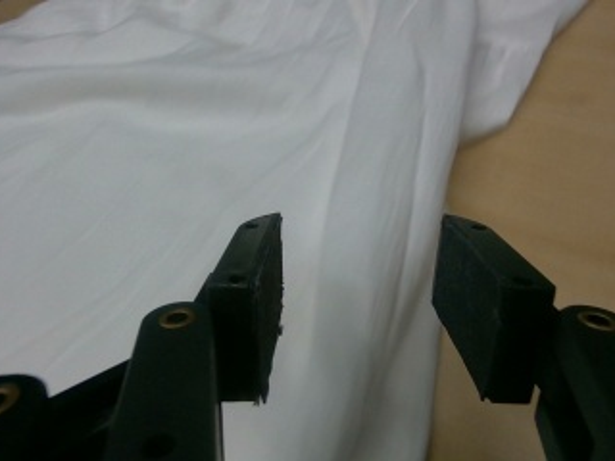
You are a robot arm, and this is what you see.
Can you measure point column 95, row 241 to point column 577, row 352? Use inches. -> 9.0
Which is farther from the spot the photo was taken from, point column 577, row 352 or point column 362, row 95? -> point column 362, row 95
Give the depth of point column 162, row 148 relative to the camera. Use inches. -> 10.5
